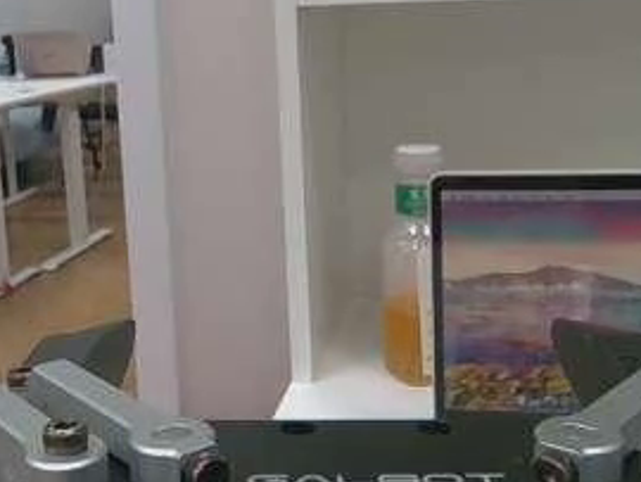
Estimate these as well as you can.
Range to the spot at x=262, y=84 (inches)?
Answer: ~40.3in
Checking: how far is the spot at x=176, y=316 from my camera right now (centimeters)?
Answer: ~111.4cm
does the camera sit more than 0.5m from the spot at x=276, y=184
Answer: yes
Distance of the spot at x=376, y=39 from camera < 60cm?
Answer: no
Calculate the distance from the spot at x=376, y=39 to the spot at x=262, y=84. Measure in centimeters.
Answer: ~13.8cm
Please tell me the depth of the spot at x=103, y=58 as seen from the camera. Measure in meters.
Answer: ~4.705m
